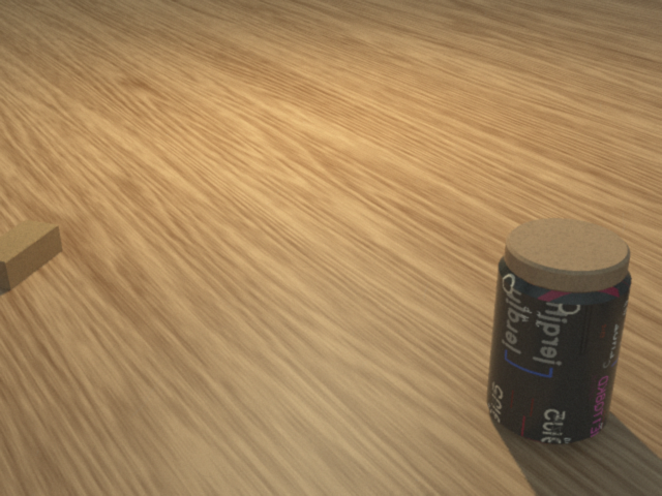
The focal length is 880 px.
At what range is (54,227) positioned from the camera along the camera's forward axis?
0.805 meters

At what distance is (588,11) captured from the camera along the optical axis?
1665 millimetres

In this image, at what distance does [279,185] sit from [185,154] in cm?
14.8

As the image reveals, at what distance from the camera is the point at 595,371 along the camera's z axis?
0.546 meters

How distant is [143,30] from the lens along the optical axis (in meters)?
1.569

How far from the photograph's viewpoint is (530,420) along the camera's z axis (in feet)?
1.855

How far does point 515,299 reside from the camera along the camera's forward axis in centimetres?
53.9

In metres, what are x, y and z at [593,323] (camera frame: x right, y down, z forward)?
(0.156, 0.045, 0.527)

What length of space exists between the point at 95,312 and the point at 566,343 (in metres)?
0.386

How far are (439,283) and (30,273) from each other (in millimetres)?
359

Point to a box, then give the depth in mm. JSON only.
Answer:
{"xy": [27, 250], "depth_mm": 772}

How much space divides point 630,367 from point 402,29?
1.028 meters

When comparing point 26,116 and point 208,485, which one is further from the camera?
point 26,116

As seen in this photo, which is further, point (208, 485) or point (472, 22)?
point (472, 22)

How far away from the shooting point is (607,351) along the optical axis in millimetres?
544

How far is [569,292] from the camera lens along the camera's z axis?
0.522 meters

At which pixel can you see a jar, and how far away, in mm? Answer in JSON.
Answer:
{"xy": [558, 329], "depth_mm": 529}

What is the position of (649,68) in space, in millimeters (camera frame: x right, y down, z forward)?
(478, -270, 1330)

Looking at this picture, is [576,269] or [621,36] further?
[621,36]
